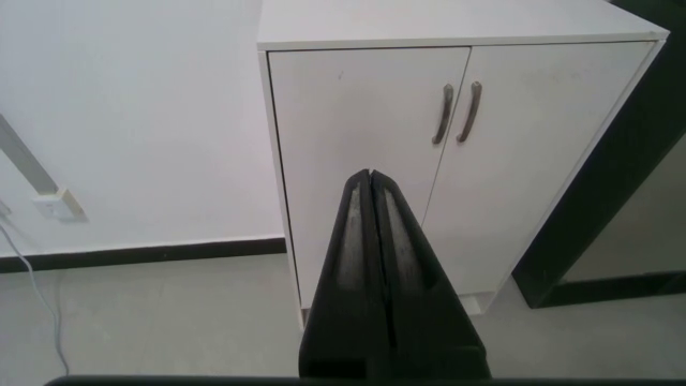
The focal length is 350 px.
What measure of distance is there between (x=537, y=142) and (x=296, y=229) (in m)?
0.418

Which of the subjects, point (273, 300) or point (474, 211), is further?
point (273, 300)

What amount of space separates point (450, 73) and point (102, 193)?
34.05 inches

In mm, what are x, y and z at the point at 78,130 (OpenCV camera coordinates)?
(-561, -144, 747)

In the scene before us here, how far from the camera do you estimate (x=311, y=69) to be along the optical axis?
0.413 meters

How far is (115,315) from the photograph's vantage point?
38.17 inches

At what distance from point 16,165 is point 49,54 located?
0.297m

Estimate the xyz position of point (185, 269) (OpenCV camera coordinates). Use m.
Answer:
(-0.471, 0.218, 1.064)

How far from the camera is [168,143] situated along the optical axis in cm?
79.4

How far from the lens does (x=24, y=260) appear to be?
98.0 cm

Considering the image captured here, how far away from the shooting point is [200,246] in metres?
1.047

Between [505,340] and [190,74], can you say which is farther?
[505,340]

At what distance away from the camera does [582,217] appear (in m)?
0.783

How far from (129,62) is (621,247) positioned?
1.169 m

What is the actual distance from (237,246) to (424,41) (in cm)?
84.3

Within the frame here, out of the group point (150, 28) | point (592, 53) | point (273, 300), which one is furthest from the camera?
point (273, 300)

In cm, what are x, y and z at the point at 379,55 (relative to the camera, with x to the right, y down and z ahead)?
(4.5, -16.8, 41.5)

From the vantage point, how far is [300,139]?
18.97 inches

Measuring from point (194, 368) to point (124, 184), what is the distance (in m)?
0.491

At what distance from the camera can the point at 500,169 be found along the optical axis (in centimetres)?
58.4

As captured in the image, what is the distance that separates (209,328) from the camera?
3.132 feet

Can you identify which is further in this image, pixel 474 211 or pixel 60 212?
pixel 60 212

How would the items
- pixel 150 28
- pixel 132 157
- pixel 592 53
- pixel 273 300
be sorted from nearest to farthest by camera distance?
pixel 592 53
pixel 150 28
pixel 132 157
pixel 273 300
